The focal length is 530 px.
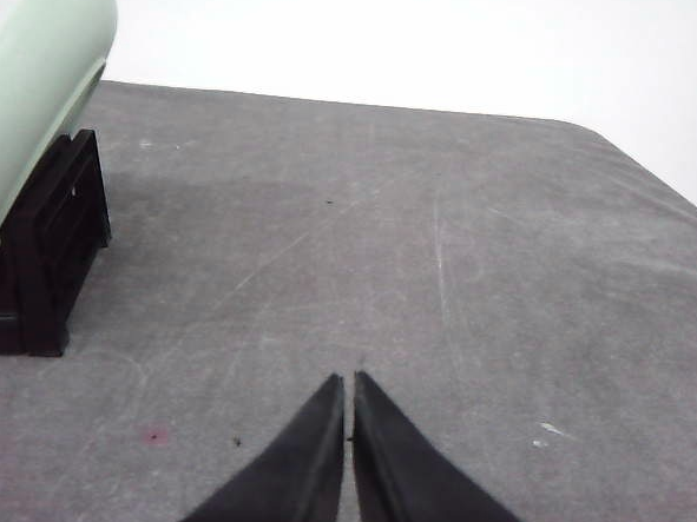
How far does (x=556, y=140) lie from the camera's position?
673 millimetres

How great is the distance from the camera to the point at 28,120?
8.12 inches

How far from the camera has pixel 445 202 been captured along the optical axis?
0.482 m

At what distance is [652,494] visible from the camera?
0.245 m

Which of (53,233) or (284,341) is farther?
(284,341)

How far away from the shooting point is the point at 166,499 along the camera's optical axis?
0.216 meters

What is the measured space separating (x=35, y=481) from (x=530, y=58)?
68.1 cm

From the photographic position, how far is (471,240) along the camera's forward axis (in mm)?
427

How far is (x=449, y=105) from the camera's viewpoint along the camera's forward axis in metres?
0.708

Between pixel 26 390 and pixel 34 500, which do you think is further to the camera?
pixel 26 390

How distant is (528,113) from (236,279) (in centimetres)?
53.2

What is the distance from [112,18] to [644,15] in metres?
0.654

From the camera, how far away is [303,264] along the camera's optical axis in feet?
1.218

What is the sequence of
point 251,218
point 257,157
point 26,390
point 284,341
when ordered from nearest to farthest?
point 26,390 < point 284,341 < point 251,218 < point 257,157

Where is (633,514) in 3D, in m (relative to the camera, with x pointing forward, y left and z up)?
(0.235, -0.126, -0.112)

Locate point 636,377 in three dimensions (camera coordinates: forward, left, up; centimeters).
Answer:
(31.2, -16.7, -6.8)

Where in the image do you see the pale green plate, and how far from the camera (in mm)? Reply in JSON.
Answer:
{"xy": [25, 113], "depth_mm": 203}

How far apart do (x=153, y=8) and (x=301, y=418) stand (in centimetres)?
65.0
